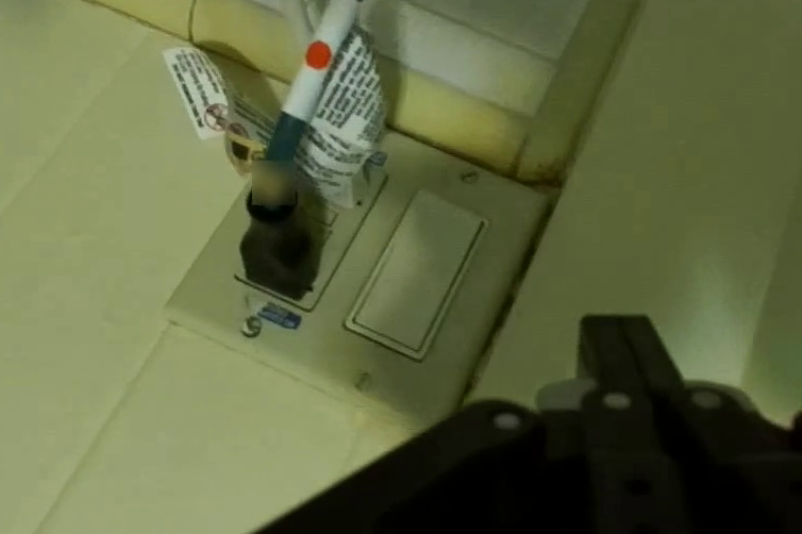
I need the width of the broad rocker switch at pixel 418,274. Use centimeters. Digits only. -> 3.2
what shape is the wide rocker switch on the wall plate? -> It's a rectangle.
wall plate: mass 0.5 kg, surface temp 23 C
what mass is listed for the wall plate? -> The wall plate's mass is listed as 0.5 kg.
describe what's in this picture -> A wrist-camera view of a pale wall plate on a tiled wall, with a rocker switch beside an outlet that has a dark plug in it and printed paper tags on its cord, and the dark gripper at the lower right.
